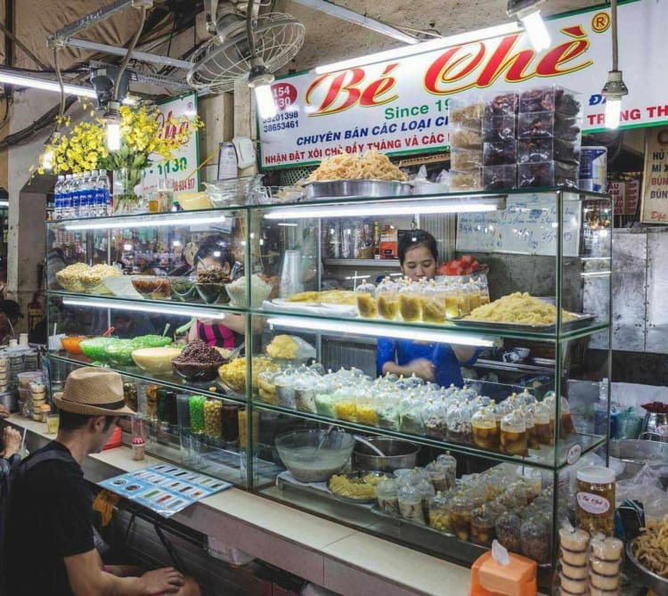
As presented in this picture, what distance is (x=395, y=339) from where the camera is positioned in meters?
2.97

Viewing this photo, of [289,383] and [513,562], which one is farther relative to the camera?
[289,383]

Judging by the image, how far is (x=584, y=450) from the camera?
2336 millimetres

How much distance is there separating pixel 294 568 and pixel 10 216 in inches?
345

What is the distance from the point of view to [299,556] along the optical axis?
8.33 ft

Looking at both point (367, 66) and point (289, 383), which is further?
point (367, 66)

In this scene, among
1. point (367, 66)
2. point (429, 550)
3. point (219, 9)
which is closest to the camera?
point (429, 550)

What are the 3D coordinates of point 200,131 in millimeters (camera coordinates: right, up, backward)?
(-1448, 1811, -6859)

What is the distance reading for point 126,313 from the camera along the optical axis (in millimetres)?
4410

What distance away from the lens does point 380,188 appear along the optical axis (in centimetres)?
273

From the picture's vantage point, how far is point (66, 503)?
8.27 feet

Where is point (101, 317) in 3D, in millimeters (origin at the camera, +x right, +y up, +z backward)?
(-1684, -142, -4578)

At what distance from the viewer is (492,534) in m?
2.28

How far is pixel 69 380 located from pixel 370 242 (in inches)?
109

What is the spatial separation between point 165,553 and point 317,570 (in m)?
1.79

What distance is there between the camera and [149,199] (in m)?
3.99

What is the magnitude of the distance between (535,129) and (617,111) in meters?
1.04

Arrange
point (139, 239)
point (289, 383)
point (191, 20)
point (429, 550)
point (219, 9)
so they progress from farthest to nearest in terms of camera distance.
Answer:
point (191, 20) > point (139, 239) > point (219, 9) > point (289, 383) > point (429, 550)

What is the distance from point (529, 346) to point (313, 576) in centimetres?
125

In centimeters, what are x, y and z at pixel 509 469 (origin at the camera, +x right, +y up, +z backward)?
(73, -71, -262)

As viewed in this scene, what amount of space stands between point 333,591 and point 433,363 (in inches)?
41.6

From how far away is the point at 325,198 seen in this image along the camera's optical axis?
2.77 metres

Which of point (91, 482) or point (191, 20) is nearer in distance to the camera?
point (91, 482)
